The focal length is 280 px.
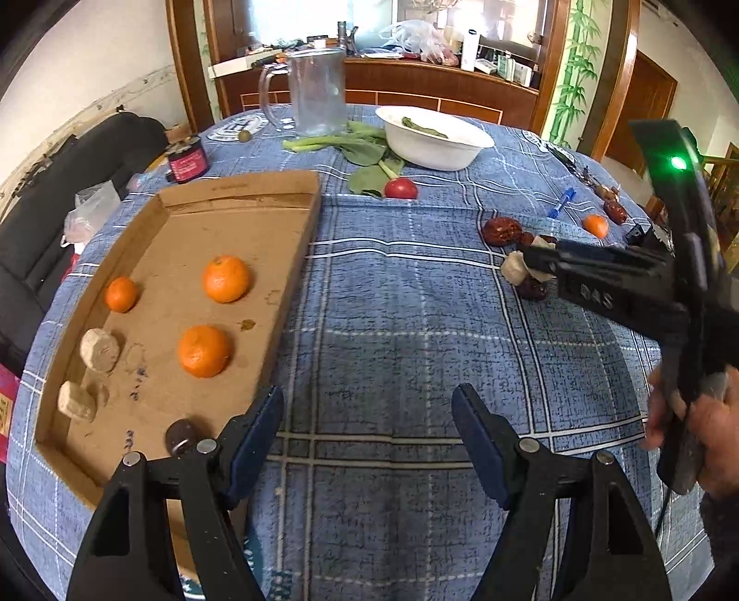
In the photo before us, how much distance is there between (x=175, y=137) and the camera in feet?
0.854

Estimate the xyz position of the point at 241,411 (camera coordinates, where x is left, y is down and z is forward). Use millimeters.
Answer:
(77, 60, 152)

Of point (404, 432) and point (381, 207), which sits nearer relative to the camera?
point (404, 432)

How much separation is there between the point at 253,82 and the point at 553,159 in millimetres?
1040

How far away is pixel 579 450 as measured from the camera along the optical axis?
136 mm

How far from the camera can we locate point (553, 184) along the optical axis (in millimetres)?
332

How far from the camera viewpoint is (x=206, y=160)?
0.324 m

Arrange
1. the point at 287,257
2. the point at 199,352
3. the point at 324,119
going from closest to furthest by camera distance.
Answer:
the point at 199,352
the point at 287,257
the point at 324,119

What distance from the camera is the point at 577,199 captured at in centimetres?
30.9

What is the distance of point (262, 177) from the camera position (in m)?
0.236

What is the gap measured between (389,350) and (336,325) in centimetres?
4.0

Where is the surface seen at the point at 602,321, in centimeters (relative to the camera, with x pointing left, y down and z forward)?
(-21.5, 0.9, 19.5)

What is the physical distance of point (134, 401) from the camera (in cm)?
14.6

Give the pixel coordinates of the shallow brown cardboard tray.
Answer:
(300, 258)

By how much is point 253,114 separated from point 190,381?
0.543 m

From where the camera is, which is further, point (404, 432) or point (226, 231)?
point (226, 231)

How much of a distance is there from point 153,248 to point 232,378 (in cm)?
19.6

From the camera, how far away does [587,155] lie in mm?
676
